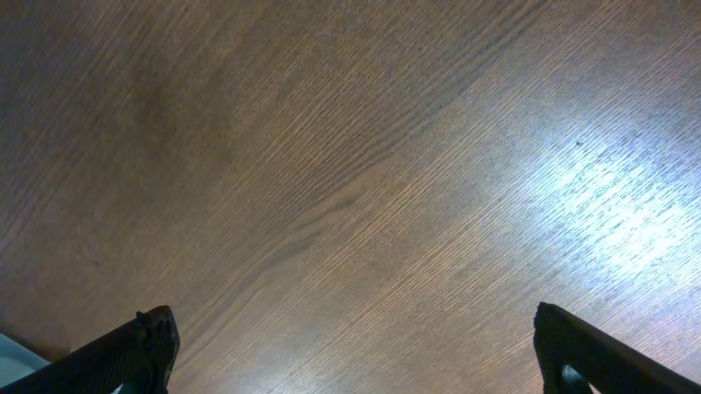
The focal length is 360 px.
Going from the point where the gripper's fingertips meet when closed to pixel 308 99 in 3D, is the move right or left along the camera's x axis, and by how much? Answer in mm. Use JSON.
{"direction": "left", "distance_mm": 27}

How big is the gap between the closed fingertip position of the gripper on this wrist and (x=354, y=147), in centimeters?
17.2

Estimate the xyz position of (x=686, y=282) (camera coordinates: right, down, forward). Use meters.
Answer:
(0.253, 0.065, 0.263)

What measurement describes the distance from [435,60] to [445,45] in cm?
1.1

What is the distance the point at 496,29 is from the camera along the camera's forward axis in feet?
0.74

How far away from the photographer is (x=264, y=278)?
11.23 inches

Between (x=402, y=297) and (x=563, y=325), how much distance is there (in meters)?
0.21

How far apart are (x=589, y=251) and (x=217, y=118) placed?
289 mm

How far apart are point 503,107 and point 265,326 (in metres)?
0.25

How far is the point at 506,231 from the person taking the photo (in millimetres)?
261

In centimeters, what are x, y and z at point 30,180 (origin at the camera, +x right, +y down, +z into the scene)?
(-24.8, -1.2, 27.5)

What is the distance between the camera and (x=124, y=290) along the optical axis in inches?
11.69

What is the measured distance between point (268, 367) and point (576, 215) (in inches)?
10.86

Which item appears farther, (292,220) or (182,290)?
(182,290)

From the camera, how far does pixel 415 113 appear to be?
0.24 m

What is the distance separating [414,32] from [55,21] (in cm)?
24.5

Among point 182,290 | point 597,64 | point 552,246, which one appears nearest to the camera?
point 597,64

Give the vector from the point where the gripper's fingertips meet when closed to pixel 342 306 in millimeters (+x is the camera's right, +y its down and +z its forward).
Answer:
(-4, 55, 193)

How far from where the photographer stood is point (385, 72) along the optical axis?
23.7cm

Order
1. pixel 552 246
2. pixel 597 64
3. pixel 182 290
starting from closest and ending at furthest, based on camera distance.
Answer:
1. pixel 597 64
2. pixel 552 246
3. pixel 182 290

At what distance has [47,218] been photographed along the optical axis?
0.28 metres

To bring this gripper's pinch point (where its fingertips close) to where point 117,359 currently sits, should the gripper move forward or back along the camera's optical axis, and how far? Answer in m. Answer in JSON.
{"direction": "back", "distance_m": 0.020}

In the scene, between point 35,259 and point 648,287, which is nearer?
point 648,287

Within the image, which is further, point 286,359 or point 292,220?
point 286,359

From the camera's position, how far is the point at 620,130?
237 mm

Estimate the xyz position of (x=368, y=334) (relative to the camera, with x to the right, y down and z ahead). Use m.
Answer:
(0.018, 0.115, 0.293)

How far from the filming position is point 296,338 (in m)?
0.30
